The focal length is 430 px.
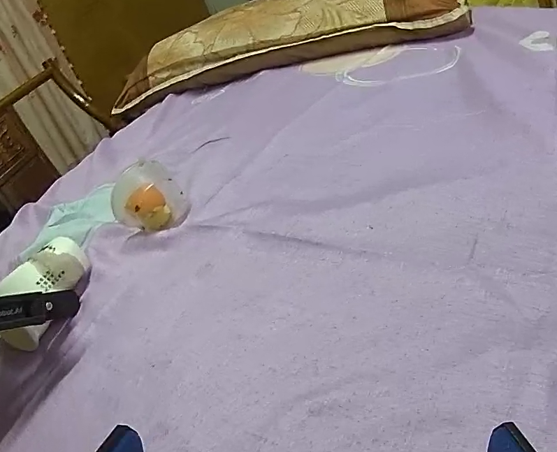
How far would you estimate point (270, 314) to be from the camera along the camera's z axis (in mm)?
208

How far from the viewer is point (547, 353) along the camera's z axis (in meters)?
0.13

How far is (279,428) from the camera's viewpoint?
15.4 centimetres

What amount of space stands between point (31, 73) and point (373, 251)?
198.8 centimetres

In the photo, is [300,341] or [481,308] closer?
[481,308]

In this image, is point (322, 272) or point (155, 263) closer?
point (322, 272)

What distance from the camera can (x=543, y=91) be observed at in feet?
1.00

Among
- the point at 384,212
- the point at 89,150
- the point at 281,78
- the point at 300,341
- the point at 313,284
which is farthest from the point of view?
the point at 89,150

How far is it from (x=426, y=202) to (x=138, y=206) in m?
0.21

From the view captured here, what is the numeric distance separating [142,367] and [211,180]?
7.39 inches

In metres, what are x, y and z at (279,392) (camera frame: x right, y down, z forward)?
(0.000, 0.068, 0.168)

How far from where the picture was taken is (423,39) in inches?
21.02

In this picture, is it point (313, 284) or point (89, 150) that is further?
point (89, 150)

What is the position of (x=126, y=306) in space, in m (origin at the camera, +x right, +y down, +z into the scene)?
(-0.099, 0.048, 0.263)

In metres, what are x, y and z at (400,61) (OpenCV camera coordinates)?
(0.138, -0.201, 0.475)

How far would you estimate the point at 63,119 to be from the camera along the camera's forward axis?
71.49 inches

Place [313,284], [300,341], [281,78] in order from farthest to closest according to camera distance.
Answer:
[281,78] → [313,284] → [300,341]

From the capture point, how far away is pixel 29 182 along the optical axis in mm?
1058

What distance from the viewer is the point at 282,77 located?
56.7 cm

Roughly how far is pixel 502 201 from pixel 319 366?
134mm

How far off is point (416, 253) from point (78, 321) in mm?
224

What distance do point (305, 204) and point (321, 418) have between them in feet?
0.50

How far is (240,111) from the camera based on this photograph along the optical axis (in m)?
0.50
